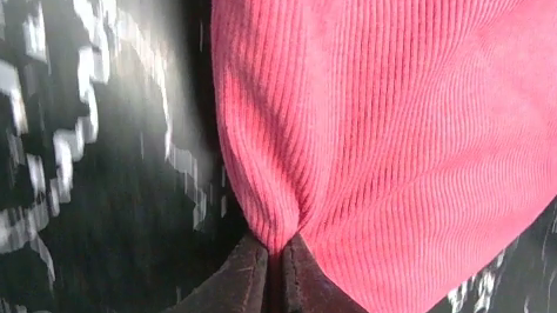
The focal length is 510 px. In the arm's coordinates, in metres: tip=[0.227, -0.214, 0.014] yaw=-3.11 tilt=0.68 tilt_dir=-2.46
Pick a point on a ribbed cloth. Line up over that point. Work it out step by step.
Ribbed cloth: pixel (416, 67)
Spot straight below the gripper: (267, 232)
Offset right in the picture ~ 0.043 m
Offset up in the picture ~ 0.046 m
Picture right, in the arm's axes = (cos(yaw), sin(yaw)) = (cos(-3.11), sin(-3.11)) = (-1.000, -0.032)
Picture up, in the arm's axes = (-sin(yaw), cos(yaw)) = (0.032, -1.000)
Move = offset right * picture right + offset up * picture up = 0.043 * (-1.000, -0.032) + 0.046 * (0.032, -1.000) = (-0.042, -0.047) m
Target = tip + move = (0.227, -0.214) + (-0.042, -0.047) = (0.185, -0.261) m
Distance to move = sqrt((-0.042)**2 + (-0.047)**2) = 0.063 m
Lined up to begin with (within 0.02 m)? 0.063 >= 0.02, so no
